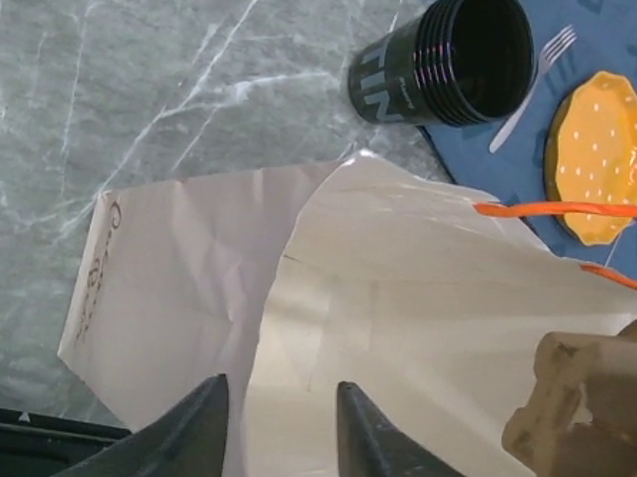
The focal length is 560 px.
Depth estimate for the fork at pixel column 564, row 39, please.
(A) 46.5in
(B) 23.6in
(B) 23.6in

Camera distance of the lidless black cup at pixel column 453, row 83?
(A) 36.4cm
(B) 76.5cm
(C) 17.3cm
(A) 36.4cm

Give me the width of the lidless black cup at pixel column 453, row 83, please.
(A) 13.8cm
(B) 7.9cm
(B) 7.9cm

